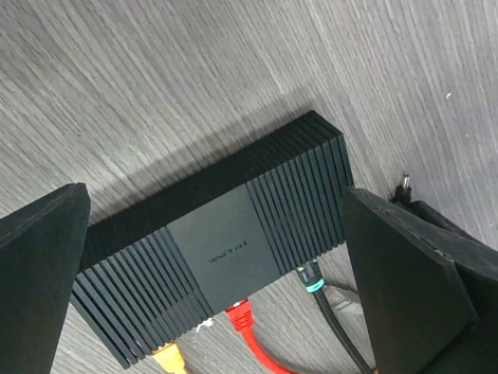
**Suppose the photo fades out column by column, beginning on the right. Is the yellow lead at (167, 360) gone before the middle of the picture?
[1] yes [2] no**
2

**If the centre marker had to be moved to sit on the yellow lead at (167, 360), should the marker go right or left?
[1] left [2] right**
1

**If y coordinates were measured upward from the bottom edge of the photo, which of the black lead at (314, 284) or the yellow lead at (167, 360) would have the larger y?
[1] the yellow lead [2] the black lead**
2

